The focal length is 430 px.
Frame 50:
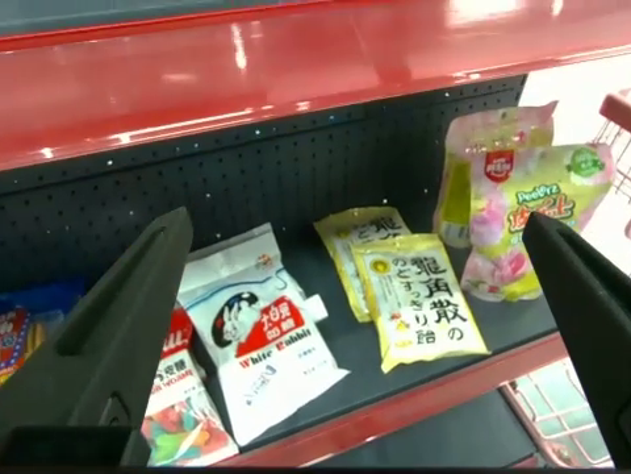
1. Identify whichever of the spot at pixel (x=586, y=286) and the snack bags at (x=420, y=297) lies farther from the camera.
the snack bags at (x=420, y=297)
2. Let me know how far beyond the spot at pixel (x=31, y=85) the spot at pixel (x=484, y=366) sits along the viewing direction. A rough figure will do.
364 mm
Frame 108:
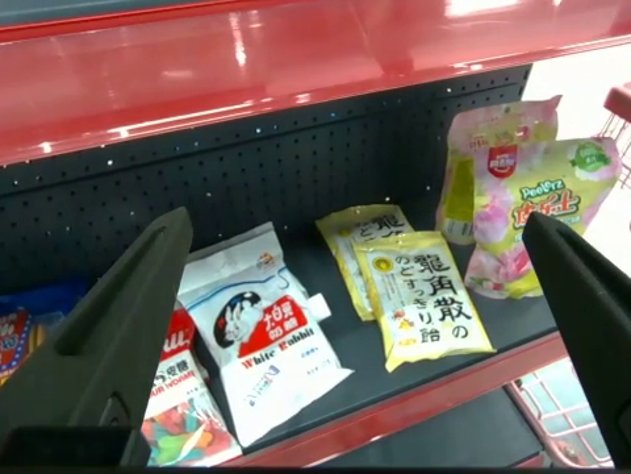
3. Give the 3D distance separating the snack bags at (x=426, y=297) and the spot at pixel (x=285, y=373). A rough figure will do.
199 mm
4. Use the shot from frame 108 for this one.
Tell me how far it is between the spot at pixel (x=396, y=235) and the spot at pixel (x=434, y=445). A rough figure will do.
446 mm
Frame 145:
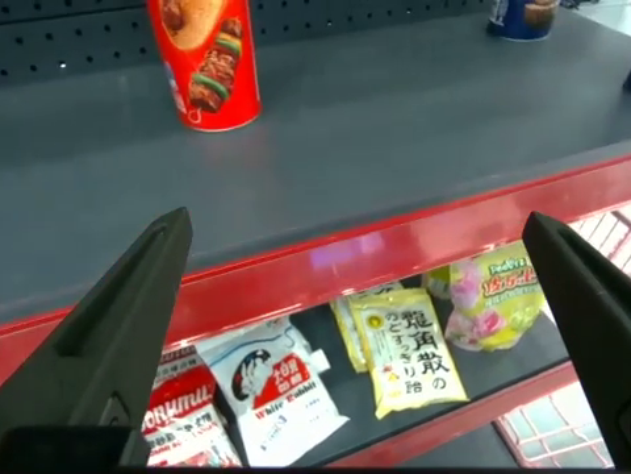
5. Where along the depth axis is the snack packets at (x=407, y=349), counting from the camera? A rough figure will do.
630 mm
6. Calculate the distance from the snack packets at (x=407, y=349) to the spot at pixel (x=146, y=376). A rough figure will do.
578 mm
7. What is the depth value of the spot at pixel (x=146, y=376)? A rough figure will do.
96 mm
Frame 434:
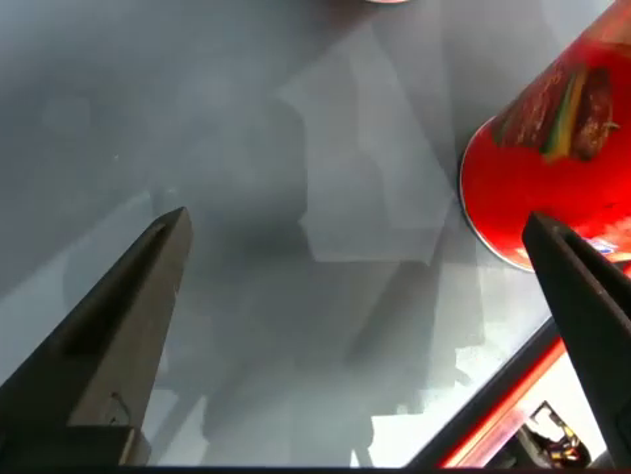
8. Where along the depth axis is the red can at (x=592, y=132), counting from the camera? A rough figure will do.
97 mm
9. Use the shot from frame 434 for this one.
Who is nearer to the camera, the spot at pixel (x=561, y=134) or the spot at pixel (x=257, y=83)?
the spot at pixel (x=561, y=134)
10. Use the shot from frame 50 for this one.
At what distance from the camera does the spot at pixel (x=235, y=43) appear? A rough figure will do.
158 mm
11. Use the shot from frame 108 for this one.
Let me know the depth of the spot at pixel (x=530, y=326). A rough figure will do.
534 mm
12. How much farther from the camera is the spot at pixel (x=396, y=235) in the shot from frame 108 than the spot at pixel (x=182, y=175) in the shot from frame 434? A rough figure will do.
454 mm
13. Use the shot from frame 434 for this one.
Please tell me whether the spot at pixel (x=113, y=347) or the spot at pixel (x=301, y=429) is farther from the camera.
the spot at pixel (x=301, y=429)
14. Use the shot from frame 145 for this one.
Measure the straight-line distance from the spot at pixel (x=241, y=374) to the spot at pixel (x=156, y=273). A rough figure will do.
523 mm
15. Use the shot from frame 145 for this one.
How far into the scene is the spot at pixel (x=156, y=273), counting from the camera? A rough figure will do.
102 mm
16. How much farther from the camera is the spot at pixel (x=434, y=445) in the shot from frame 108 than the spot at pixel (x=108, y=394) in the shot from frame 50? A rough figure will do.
717 mm
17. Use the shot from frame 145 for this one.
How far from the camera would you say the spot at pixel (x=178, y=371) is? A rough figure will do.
603 mm
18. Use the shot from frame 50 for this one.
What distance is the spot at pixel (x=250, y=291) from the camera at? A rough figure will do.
523 mm
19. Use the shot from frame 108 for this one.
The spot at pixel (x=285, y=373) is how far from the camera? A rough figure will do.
471 mm
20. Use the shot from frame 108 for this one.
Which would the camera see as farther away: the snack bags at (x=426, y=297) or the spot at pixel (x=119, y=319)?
the snack bags at (x=426, y=297)
